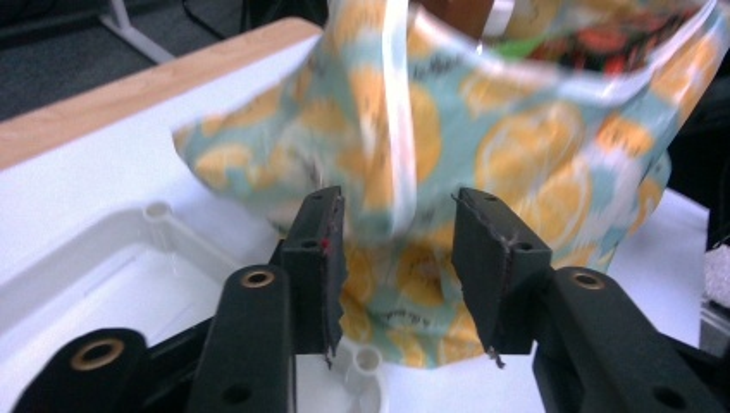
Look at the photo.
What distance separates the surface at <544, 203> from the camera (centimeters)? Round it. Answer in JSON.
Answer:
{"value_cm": 15}
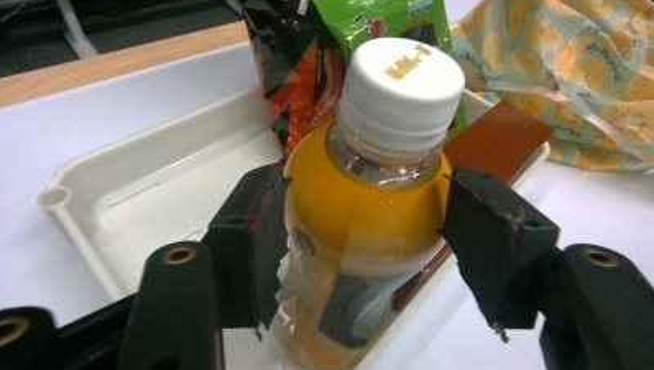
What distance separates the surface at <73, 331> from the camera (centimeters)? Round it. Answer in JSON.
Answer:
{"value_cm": 6}
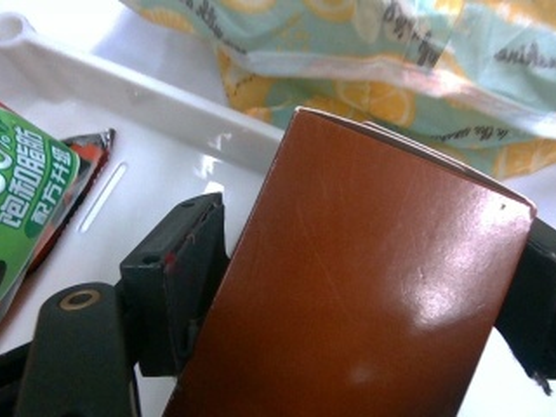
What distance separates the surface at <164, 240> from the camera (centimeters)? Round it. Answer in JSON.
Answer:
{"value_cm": 8}
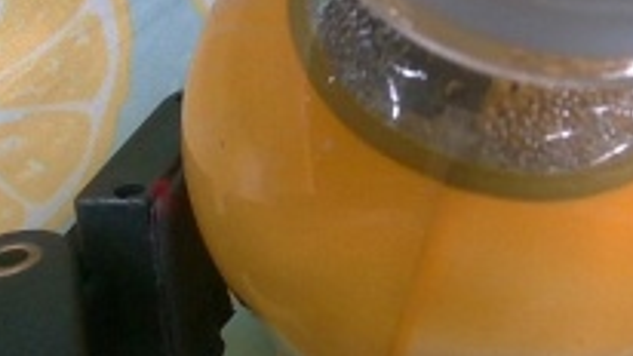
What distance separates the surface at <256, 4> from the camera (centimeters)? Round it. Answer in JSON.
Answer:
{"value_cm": 7}
